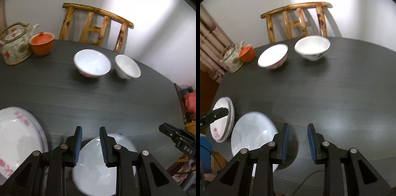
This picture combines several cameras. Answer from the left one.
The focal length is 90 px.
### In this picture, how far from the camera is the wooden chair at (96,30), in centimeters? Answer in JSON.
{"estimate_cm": 42.6}

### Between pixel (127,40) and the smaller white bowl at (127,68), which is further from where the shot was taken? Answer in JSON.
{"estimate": "pixel (127,40)"}

